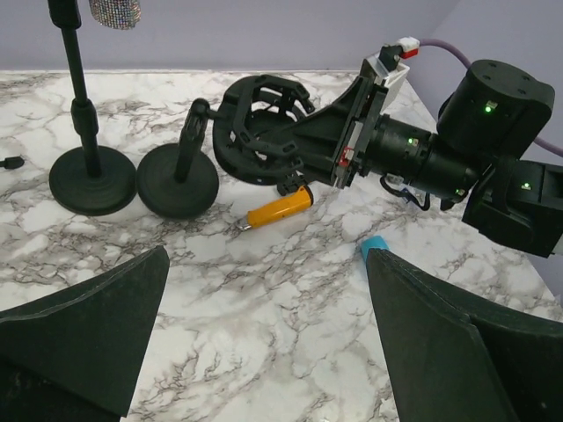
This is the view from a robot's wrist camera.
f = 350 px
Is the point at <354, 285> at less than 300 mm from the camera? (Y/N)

N

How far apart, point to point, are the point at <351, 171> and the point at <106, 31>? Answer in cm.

46.6 cm

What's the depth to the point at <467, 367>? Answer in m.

0.071 m

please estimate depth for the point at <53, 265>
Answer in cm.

41.3 cm

